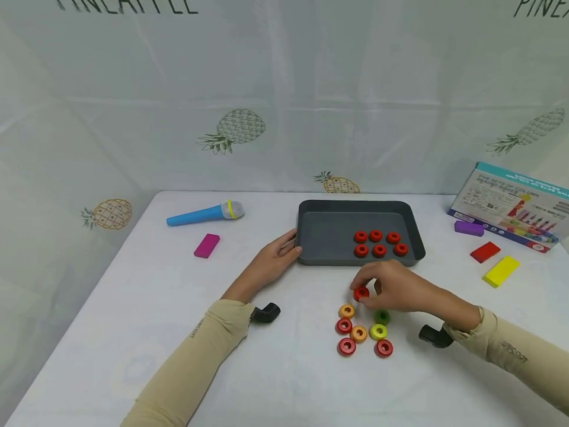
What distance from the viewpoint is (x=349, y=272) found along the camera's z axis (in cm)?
55.5

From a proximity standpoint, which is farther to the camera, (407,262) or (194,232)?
(194,232)

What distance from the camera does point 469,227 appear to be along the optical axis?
58.9cm

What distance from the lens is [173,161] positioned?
25.36 inches

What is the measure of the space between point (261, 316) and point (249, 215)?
0.930 feet

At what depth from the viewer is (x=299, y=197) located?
28.35 inches

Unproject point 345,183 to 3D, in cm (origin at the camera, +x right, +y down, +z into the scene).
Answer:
(15.9, -8.6, 69.1)

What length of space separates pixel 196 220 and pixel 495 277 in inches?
26.24

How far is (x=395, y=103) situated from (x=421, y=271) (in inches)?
14.57

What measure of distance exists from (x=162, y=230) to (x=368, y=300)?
19.63 inches

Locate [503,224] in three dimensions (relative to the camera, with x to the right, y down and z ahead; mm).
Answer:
(492, 28, 551)

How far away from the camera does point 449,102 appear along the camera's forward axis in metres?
0.455

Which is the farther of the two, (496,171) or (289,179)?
(289,179)

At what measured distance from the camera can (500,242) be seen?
55.1cm

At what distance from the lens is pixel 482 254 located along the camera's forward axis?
0.537 meters

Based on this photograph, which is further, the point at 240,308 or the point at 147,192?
the point at 147,192

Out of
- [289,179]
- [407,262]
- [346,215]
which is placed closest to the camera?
[407,262]

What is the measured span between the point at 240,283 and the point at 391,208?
396mm

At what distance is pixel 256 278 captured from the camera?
19.09 inches

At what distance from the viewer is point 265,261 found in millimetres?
500

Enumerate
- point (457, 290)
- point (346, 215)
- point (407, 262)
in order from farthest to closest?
point (346, 215) → point (407, 262) → point (457, 290)

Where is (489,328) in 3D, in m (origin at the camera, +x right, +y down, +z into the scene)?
(0.261, 0.164, 0.314)

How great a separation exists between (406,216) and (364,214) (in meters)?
0.102
